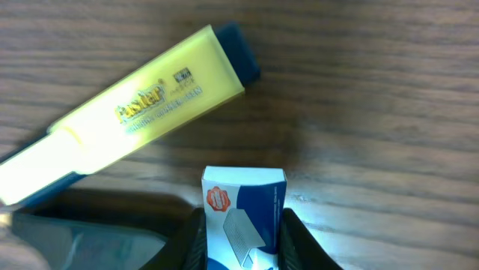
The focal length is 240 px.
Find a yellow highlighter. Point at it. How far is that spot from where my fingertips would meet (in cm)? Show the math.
Where the fingertips would meet: at (239, 221), depth ≈ 9.5 cm
Yellow highlighter: at (195, 77), depth ≈ 8.5 cm
Forward = object depth - fingertip depth = 8.5 - 9.5 = -1.0 cm
Right of the fingertips ≈ -1.5 cm
Down from the fingertips ≈ -5.4 cm
Distance = √(forward² + right² + down²) = √((-1.0)² + (-1.5)² + (-5.4)²) = 5.7 cm
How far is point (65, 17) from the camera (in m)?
0.097
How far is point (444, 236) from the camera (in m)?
0.108
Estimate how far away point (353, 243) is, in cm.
11.1
